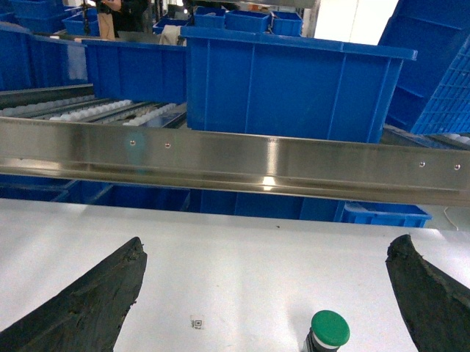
(1) Does reaching the green button seen at (330, 330) mean moving the hand left or right?
Solution: right
(2) tcp to the green button seen at (330, 330) along the approach axis, how far
Solution: 96 millimetres
